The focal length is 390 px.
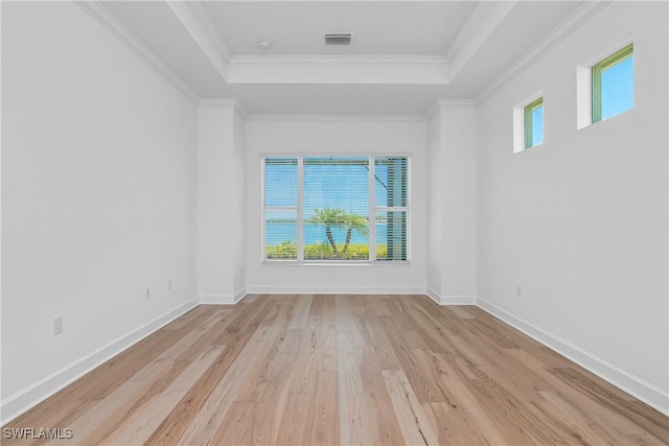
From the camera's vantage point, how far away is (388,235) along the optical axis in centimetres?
605

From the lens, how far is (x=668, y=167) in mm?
2184

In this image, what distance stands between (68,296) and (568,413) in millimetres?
3150

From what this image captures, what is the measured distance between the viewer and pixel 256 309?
4.81m

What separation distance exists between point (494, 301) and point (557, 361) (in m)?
1.60

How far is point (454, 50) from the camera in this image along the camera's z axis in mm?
4062

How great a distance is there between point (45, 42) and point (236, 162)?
2.98 metres

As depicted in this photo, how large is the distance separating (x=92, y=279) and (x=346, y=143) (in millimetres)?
3982

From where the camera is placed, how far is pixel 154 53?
3689 millimetres

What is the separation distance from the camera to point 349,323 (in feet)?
13.6

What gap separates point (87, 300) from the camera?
2787 mm

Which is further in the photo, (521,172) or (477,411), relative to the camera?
(521,172)

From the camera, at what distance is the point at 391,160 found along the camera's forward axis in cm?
602

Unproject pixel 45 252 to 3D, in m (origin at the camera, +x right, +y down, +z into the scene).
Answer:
(-1.78, 0.18, 2.39)

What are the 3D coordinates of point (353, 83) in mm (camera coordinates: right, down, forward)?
(219, -1583, 4391)

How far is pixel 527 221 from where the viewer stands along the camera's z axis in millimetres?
3785

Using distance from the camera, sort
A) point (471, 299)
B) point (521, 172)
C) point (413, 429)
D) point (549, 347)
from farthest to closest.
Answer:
1. point (471, 299)
2. point (521, 172)
3. point (549, 347)
4. point (413, 429)

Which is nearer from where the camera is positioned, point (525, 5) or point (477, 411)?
point (477, 411)

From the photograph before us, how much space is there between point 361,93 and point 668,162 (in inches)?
127

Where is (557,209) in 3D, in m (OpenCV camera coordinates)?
(1.88, -0.11, 3.27)

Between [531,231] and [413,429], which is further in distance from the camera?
[531,231]

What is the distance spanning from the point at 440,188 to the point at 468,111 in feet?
3.57

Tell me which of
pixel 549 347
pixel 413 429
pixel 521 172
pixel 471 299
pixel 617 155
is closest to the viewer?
pixel 413 429
